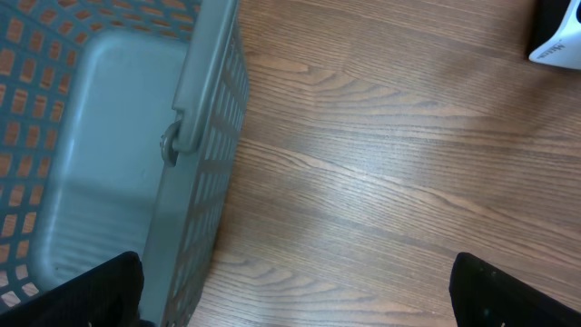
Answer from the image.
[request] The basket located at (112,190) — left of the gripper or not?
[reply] yep
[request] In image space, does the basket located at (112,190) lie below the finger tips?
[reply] nope
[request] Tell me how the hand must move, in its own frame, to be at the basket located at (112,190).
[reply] 25.3 centimetres left, then 14.2 centimetres down, then 28.3 centimetres forward
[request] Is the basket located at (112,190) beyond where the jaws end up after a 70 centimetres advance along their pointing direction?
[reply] nope
